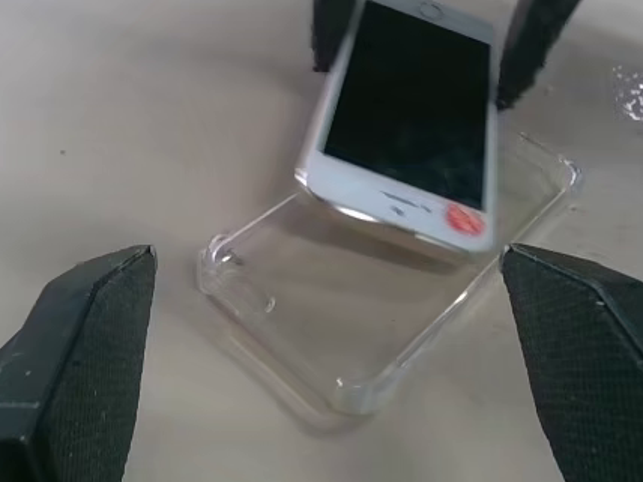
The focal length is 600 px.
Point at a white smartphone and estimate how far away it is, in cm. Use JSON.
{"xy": [401, 138], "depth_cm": 17.2}
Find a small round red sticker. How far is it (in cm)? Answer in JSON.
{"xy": [464, 221], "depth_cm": 15.6}
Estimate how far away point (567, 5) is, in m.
0.17
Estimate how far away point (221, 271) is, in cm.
15.0
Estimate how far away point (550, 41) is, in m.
0.18
